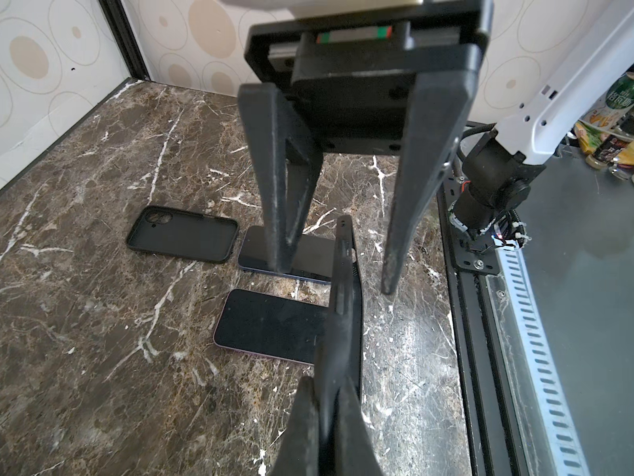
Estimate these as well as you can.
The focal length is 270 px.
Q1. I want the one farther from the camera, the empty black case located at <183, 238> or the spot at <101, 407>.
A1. the empty black case located at <183, 238>

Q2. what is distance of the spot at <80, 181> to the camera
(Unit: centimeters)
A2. Roughly 45.3 cm from the viewpoint.

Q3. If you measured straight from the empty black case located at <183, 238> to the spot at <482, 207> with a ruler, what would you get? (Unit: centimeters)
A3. ~45.6 cm

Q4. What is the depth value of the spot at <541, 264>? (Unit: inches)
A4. Somewhere near 16.8 in.

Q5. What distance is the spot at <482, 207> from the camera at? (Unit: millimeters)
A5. Roughly 403 mm from the viewpoint.

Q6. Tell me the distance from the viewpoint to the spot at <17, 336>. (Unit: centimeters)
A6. About 31.8 cm from the camera.

